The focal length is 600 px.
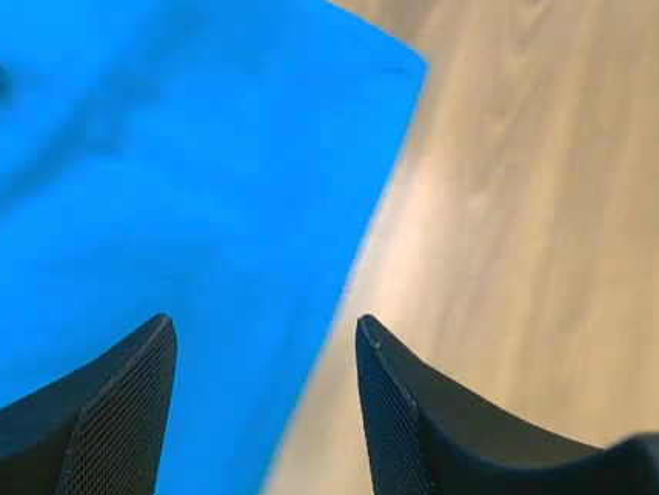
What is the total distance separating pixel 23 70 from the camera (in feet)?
0.81

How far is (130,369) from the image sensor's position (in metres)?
0.10

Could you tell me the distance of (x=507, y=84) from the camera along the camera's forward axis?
0.34 meters

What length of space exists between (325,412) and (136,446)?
17.1 centimetres

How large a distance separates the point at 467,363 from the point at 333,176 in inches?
4.35

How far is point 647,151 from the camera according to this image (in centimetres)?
35.8

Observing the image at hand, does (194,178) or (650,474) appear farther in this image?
(194,178)

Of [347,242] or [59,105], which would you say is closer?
[59,105]

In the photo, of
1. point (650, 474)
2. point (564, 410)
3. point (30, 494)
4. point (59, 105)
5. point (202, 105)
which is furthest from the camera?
point (564, 410)

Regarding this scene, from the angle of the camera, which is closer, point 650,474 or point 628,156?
point 650,474

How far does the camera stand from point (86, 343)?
9.37 inches

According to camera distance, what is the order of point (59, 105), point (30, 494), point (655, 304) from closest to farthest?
point (30, 494), point (59, 105), point (655, 304)

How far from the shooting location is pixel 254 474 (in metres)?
0.25

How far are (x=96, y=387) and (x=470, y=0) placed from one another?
0.32 m

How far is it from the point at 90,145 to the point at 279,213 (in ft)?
0.29

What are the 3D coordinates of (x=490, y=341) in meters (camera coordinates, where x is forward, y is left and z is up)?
(0.301, -0.079, -0.046)

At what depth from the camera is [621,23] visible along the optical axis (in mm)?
373

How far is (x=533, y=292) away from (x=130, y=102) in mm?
218

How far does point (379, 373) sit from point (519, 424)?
29 mm

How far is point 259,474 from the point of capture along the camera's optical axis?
0.828ft

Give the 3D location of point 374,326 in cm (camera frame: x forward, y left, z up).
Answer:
(13.7, -1.0, -1.8)

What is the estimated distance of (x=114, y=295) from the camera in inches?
9.62

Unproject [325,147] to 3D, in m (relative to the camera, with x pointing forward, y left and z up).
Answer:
(0.289, 0.002, 0.048)
